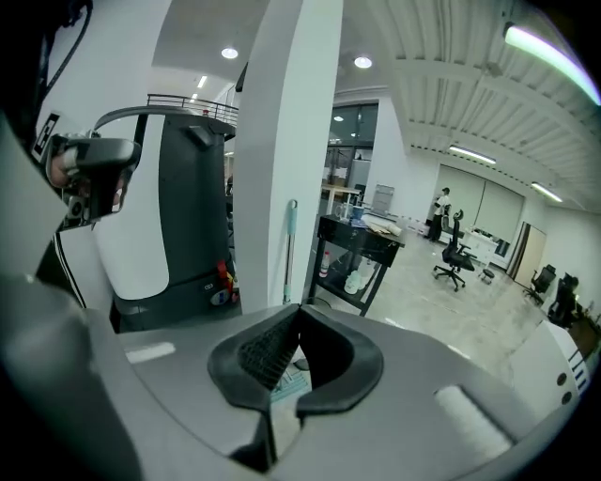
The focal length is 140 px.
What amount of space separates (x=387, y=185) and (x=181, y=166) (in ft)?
18.05

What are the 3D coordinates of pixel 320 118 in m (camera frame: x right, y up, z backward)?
(0.056, 0.333, -0.341)

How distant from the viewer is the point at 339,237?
836 mm

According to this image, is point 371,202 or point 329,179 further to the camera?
point 329,179

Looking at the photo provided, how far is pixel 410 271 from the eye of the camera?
1949 mm

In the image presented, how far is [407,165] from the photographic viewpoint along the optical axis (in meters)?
3.81

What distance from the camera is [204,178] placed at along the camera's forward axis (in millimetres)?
534

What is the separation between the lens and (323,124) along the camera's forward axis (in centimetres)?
35.8

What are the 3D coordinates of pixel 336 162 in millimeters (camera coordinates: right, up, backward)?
(1585, 3231, -5853)

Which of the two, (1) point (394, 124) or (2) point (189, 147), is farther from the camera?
(1) point (394, 124)

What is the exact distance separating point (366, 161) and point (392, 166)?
115.8 centimetres

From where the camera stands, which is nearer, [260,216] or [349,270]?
[260,216]

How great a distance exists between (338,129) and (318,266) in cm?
674.8

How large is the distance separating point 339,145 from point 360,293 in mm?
6469

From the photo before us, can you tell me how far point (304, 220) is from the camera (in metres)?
0.45

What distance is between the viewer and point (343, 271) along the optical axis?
3.942ft

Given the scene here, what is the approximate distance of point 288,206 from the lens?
0.38 meters
